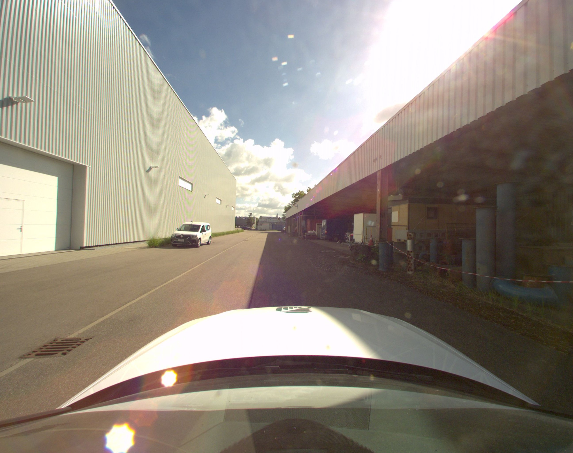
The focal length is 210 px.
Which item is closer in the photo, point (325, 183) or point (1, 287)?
point (1, 287)

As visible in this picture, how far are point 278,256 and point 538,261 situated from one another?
9.01 metres

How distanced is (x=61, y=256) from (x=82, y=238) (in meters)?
2.59

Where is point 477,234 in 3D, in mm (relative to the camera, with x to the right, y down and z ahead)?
(4361, 218, 5001)

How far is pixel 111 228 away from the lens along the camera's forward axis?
524 inches

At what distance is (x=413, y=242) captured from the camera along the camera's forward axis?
7.73 m

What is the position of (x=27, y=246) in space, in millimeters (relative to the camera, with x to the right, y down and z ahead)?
(-11365, 897, 9249)

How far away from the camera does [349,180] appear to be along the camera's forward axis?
12.4 meters

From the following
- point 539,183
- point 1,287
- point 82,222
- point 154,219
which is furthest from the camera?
point 154,219

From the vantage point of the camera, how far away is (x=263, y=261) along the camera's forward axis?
9.70 m

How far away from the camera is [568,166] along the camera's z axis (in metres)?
10.1

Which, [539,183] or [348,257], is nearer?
[348,257]

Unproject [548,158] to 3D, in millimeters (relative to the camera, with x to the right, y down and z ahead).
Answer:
(12187, -3101, 10116)

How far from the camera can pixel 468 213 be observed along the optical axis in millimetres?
10473

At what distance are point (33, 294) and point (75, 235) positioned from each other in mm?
8778

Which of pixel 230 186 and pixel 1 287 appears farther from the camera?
pixel 230 186

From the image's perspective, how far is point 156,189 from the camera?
60.1ft

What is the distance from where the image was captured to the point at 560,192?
46.0ft

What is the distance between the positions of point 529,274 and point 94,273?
1141 centimetres

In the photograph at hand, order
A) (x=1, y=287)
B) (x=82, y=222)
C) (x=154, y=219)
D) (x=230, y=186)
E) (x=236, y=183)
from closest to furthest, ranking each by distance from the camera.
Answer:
1. (x=1, y=287)
2. (x=82, y=222)
3. (x=154, y=219)
4. (x=230, y=186)
5. (x=236, y=183)

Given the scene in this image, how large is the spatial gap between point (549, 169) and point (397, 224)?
8.67 meters

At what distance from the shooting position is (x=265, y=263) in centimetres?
904

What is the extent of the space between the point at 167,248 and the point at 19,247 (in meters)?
5.87
